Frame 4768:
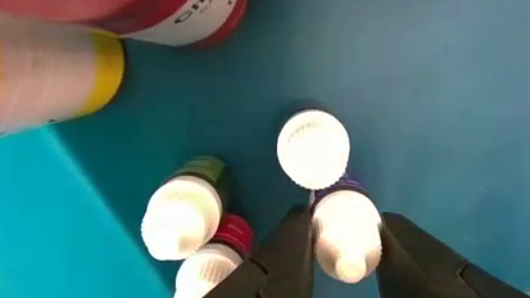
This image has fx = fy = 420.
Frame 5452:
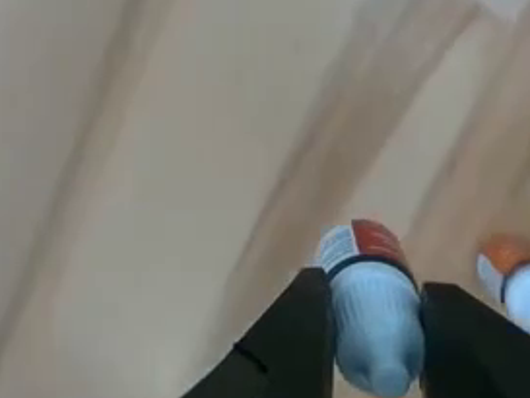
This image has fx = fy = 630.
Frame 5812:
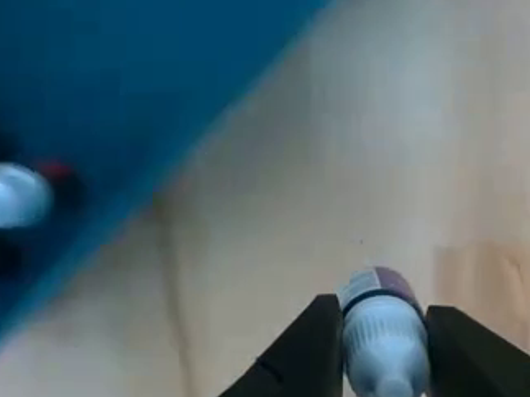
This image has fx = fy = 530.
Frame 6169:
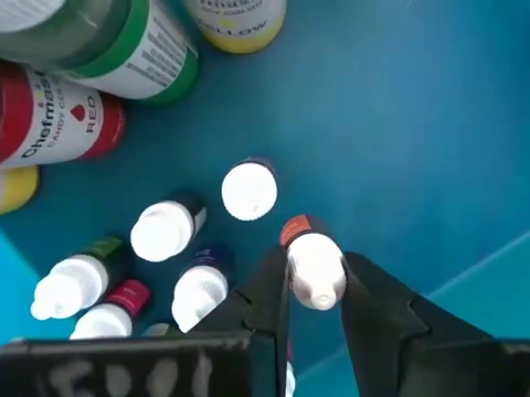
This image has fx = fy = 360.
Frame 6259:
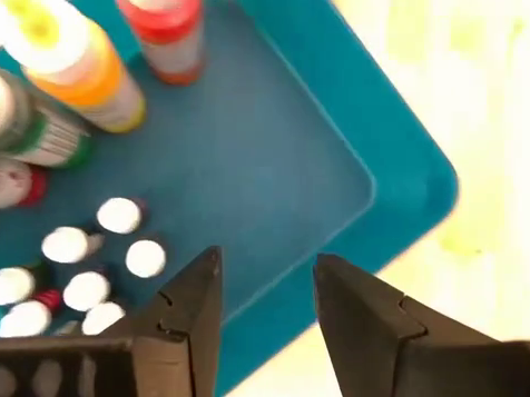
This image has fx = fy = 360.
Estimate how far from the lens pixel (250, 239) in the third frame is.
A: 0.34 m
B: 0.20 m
B
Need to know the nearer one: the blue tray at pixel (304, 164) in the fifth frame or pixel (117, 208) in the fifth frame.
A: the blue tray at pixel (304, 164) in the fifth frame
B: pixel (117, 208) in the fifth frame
B
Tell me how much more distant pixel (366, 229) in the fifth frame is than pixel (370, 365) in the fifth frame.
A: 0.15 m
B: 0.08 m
A
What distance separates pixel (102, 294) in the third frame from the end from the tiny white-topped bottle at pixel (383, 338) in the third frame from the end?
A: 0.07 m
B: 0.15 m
B
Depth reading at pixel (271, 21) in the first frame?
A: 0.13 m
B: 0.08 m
A
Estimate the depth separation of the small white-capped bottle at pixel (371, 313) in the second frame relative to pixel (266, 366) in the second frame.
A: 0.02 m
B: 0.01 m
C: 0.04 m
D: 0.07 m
A
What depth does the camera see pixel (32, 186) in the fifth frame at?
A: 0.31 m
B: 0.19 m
B
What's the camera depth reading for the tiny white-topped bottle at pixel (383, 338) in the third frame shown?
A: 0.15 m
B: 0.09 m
B
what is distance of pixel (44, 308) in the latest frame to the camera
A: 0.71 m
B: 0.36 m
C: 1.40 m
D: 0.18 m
D
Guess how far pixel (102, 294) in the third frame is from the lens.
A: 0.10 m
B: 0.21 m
B
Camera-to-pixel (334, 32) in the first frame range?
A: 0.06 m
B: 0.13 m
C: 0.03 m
B
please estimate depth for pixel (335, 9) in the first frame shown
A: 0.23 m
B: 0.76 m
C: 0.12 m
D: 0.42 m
C
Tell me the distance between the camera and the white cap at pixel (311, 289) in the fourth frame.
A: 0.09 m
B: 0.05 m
A
